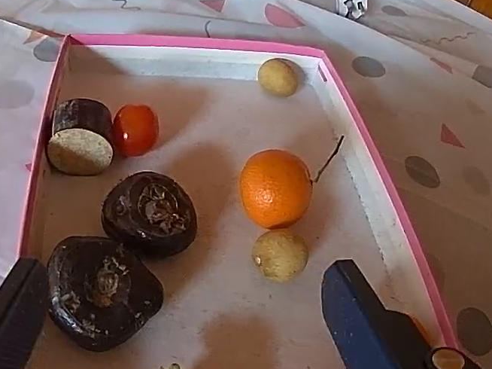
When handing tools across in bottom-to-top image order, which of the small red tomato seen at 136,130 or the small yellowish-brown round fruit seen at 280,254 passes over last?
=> The small red tomato
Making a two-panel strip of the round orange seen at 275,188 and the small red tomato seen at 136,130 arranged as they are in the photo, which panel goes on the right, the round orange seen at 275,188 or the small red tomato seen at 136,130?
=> The round orange
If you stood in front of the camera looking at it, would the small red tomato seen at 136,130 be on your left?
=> No
